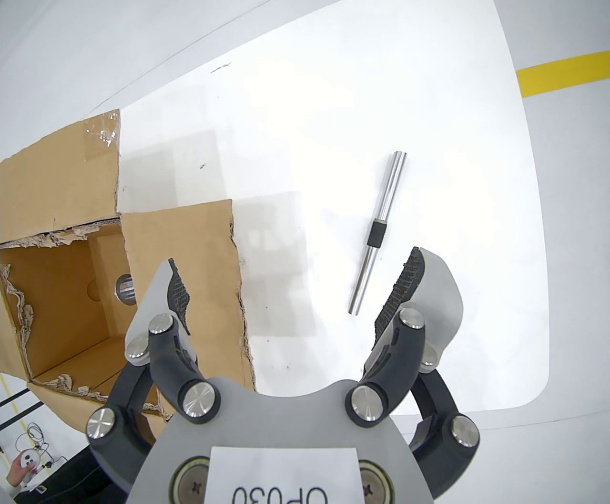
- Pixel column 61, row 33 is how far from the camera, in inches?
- 47.4 inches
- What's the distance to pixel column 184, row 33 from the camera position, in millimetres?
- 1004 millimetres
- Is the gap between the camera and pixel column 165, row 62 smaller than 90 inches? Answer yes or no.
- yes
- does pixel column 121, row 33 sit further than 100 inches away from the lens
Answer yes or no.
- no
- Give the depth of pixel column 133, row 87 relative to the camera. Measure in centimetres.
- 112.2 centimetres
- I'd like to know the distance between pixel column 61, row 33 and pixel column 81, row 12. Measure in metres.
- 0.201 metres
